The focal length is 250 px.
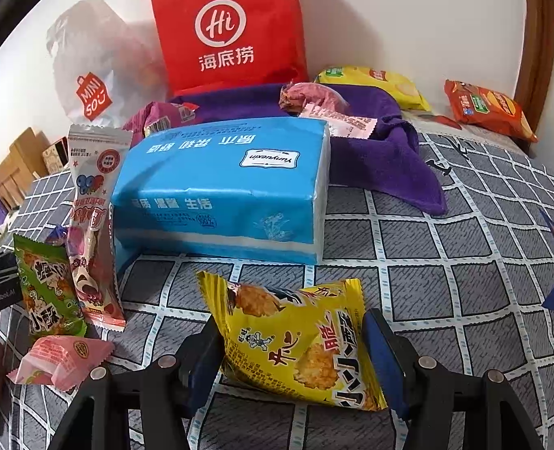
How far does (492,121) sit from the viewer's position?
0.913 feet

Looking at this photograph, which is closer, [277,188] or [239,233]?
[277,188]

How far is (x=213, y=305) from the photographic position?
89 millimetres

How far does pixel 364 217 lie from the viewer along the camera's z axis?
16.2 cm

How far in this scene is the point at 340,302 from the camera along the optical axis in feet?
0.325

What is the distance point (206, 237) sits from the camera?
5.42 inches

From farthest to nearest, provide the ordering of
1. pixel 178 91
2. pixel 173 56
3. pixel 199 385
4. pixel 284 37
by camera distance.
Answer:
pixel 178 91, pixel 173 56, pixel 284 37, pixel 199 385

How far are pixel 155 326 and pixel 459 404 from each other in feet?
0.490

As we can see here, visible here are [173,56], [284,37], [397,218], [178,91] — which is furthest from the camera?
[178,91]

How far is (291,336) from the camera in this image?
0.281 ft

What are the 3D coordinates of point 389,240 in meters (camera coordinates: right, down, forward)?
(0.070, 0.009, 0.146)

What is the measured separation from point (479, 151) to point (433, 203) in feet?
0.505

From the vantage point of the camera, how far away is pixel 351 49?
0.359 metres

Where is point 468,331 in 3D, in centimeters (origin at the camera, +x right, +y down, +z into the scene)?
(10.1, 5.4, 9.5)

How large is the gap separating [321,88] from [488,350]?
267 millimetres

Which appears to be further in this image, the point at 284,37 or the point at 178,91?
the point at 178,91

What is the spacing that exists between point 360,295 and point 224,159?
0.312 ft

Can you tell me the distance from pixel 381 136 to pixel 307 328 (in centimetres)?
17.9

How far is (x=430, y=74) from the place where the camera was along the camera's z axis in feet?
1.139

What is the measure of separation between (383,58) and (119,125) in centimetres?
50.7

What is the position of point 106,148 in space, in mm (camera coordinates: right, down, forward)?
(-92, -43, 108)

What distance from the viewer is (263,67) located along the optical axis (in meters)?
0.322

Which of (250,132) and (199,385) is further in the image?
(250,132)
